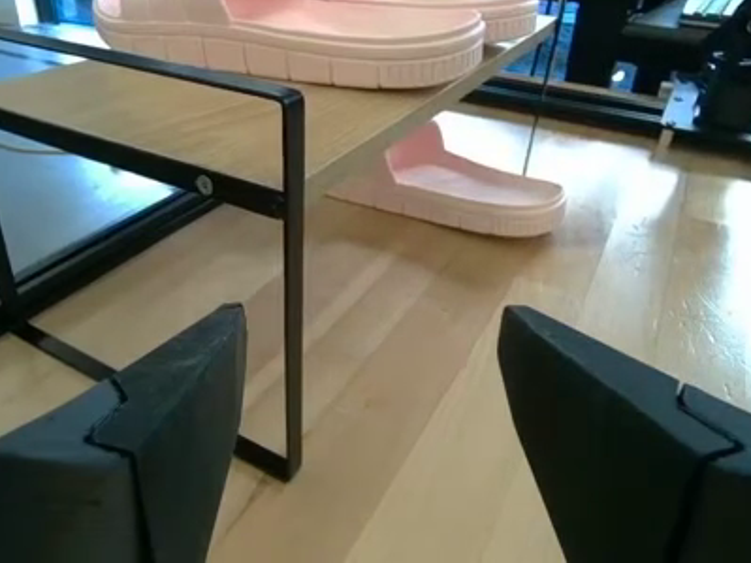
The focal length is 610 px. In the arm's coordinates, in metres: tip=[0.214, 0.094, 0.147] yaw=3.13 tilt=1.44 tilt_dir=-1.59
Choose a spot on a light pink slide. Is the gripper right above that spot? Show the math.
Light pink slide: pixel (213, 8)
Where the gripper would land: below the picture
Offset right in the picture ≈ -0.066 m
Offset up in the picture ≈ 0.231 m
Picture right, in the arm's axes = (cos(yaw), sin(yaw)) = (cos(3.13), sin(3.13)) = (-1.000, 0.012)
Picture up, in the arm's axes = (-sin(yaw), cos(yaw)) = (-0.012, -1.000)
Move = offset right * picture right + offset up * picture up = -0.066 * (-1.000, 0.012) + 0.231 * (-0.012, -1.000) = (0.063, -0.232) m
New position = tip + move = (0.214, 0.094) + (0.063, -0.232) = (0.277, -0.138) m
Length of the move = sqrt(0.063^2 + (-0.232)^2) = 0.240 m
Lined up (within 0.02 m)? 0.240 >= 0.02, so no
